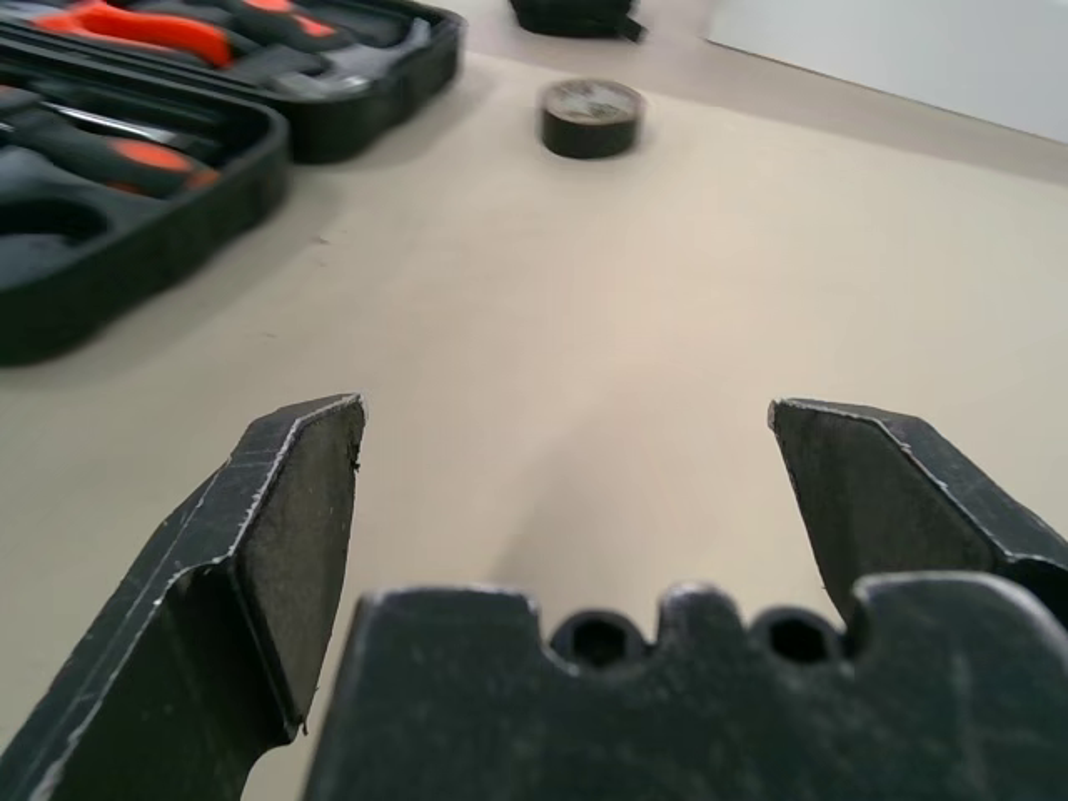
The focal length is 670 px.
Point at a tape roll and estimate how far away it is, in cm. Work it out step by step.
Pixel: (594, 115)
Opposite edges: (539, 119), (643, 119)
Apparent span = 643 - 539 = 104 px
True span ~ 4.8 cm
Distance = focal length * true span / apparent span = 670 * 4.8 / 104 = 30.9 cm
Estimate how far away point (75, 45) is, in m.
0.283
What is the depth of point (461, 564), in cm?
13.9
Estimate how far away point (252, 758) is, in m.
0.063
